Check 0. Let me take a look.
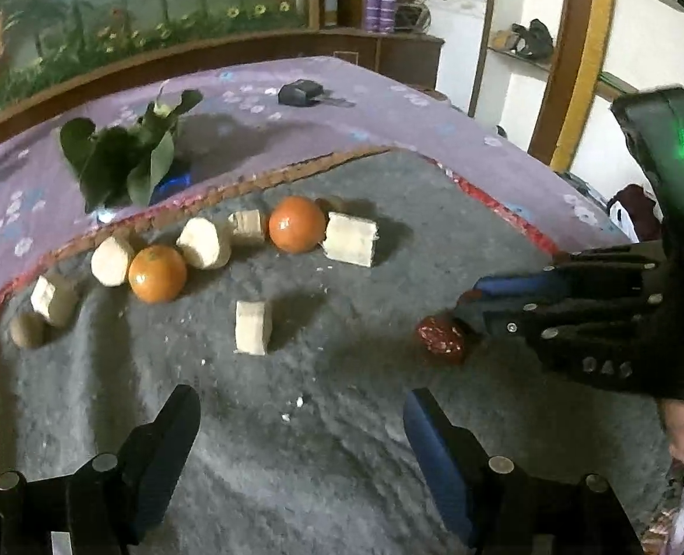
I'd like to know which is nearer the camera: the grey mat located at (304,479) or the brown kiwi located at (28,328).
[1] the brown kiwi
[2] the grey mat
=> 2
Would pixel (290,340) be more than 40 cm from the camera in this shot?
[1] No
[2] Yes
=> 1
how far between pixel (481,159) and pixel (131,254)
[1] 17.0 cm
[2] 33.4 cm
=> 2
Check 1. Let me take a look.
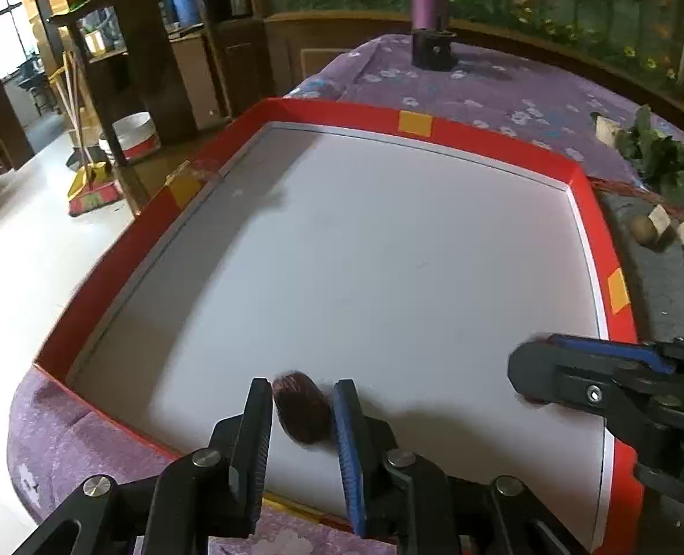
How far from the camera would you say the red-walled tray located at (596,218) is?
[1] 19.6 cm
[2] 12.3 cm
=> 1
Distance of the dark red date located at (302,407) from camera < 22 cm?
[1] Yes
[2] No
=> 1
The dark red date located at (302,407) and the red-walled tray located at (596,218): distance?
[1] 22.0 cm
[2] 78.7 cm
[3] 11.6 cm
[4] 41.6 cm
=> 1
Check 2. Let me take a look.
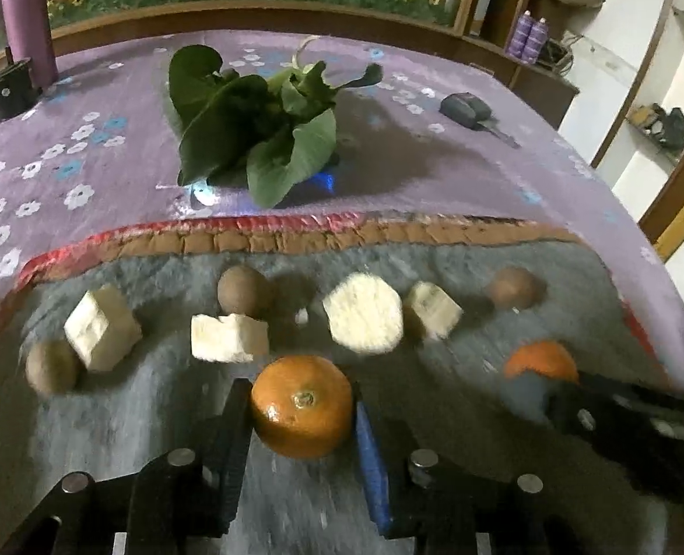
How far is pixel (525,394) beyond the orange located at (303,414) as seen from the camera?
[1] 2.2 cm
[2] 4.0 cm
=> 1
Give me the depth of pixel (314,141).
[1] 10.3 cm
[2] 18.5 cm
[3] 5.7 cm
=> 2
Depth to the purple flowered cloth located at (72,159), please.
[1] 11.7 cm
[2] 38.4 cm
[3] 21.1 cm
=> 3
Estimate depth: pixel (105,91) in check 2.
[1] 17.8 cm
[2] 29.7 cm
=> 2
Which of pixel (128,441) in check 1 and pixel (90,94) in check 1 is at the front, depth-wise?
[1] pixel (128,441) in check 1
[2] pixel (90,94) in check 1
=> 1
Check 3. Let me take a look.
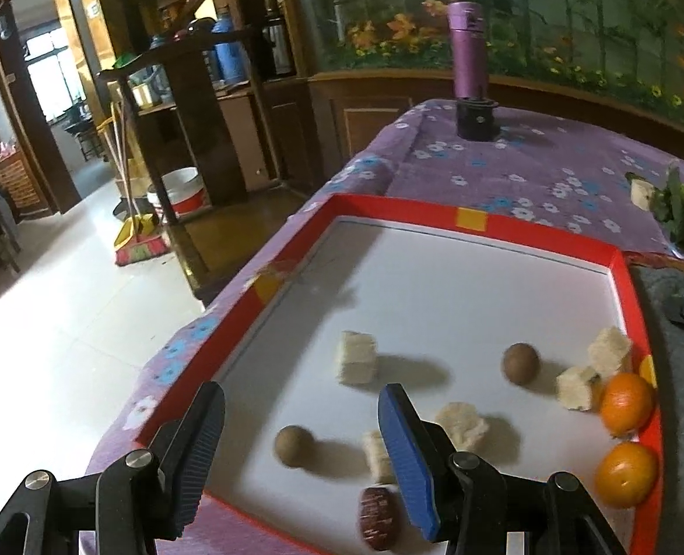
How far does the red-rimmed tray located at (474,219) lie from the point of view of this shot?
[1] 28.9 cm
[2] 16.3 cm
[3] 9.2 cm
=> 1
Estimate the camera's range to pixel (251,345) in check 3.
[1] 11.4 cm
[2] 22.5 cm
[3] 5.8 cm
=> 2
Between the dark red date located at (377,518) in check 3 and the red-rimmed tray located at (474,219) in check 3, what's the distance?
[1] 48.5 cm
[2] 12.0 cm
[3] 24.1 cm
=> 3
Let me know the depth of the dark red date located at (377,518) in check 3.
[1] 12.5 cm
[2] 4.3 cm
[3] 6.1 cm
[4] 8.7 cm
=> 1
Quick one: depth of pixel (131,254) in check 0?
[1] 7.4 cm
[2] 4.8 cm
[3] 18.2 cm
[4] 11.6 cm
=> 3
